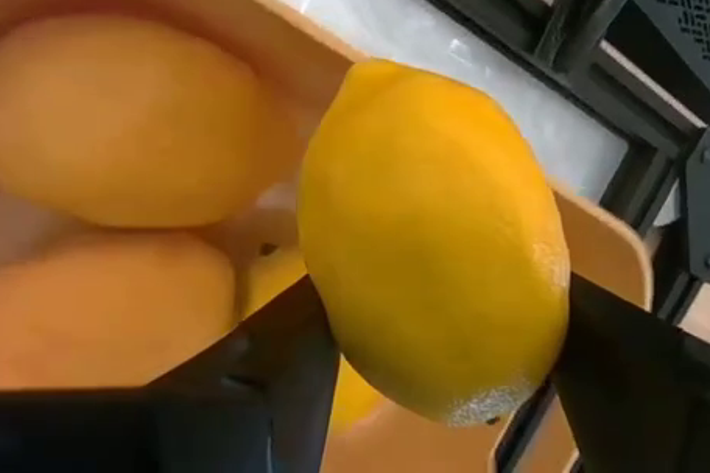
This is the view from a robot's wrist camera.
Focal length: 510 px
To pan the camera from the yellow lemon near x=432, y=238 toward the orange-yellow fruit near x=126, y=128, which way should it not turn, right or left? right
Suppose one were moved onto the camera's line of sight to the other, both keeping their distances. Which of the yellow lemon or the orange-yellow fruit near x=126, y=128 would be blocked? the orange-yellow fruit
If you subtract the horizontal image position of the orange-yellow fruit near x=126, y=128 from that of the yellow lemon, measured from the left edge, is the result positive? yes
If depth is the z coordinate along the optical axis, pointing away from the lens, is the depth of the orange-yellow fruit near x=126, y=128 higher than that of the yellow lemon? yes
